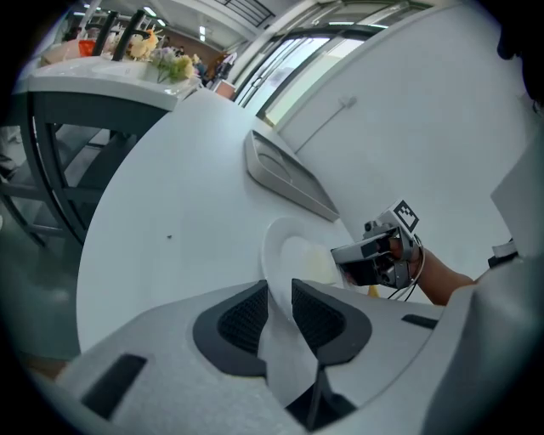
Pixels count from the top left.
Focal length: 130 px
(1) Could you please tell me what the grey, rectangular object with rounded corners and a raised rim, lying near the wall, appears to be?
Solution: It appears to be a shallow grey tray.
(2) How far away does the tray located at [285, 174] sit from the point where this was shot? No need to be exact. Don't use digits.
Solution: twenty-nine centimetres
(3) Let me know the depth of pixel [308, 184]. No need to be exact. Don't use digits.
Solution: thirty-nine centimetres
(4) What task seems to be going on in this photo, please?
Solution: Someone seems to be using hand-held grippers to handle a round white plate on a white table.
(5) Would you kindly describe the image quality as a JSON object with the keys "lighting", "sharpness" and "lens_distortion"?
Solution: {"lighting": "bright indoor light", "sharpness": "somewhat soft", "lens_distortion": "strong fisheye with dark corners"}
